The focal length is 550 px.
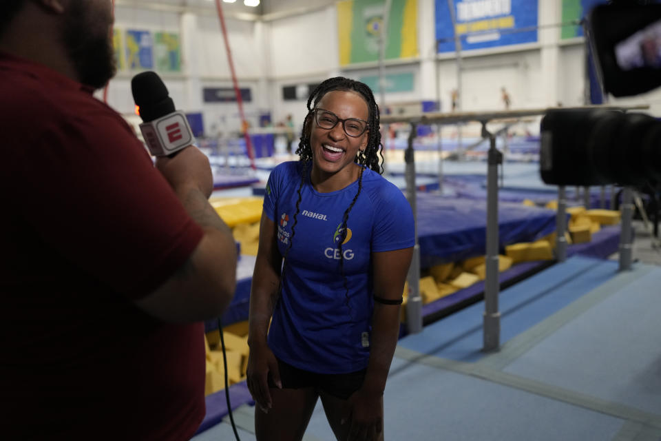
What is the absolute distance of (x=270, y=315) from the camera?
1514mm

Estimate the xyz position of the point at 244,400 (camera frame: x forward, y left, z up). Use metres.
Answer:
(2.47, 0.39, -0.82)

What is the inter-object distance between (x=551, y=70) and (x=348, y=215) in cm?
1769

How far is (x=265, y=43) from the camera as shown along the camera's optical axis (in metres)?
23.9

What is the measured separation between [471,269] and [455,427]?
230 cm

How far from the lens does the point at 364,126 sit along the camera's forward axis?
1468mm

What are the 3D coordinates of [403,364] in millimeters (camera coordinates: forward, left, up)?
(2896, -389, -766)

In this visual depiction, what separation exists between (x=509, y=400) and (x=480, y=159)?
9641 millimetres

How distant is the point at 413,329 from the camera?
3.32m

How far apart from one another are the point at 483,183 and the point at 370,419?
7.56 m

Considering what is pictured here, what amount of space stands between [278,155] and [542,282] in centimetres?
1250

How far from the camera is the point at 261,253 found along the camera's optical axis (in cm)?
152

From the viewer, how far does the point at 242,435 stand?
2.21m

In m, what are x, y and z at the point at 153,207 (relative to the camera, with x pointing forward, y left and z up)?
(0.65, 0.21, 0.02)

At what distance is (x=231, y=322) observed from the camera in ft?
10.2

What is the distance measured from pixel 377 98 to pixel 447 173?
1422cm

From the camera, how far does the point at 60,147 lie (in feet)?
2.05

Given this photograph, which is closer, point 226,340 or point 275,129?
point 226,340

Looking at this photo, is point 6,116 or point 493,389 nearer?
point 6,116

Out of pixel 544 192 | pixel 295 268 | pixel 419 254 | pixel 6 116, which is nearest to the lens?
pixel 6 116

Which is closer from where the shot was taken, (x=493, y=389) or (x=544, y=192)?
(x=493, y=389)

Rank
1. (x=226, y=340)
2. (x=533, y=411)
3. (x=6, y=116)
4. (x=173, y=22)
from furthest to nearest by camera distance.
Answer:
1. (x=173, y=22)
2. (x=226, y=340)
3. (x=533, y=411)
4. (x=6, y=116)

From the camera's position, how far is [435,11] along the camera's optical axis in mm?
19094
